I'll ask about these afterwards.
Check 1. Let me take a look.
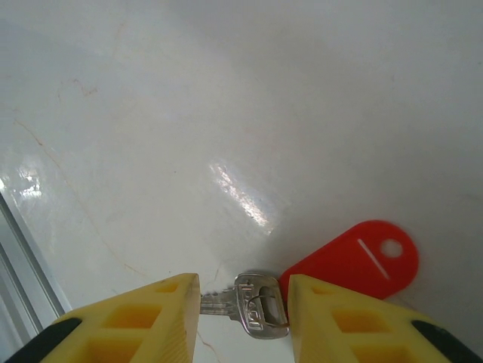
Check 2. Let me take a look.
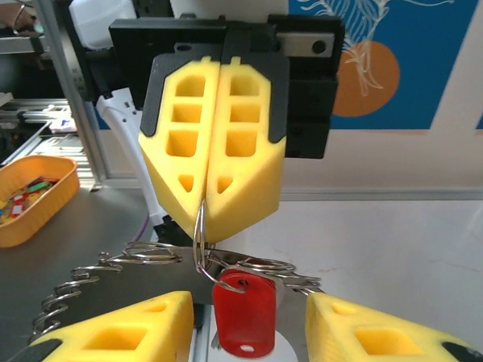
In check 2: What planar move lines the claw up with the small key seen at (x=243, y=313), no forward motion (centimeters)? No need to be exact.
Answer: 0 centimetres left and 1 centimetre down in the gripper's own frame.
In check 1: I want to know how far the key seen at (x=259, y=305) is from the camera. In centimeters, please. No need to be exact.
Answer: Depth: 10 centimetres.
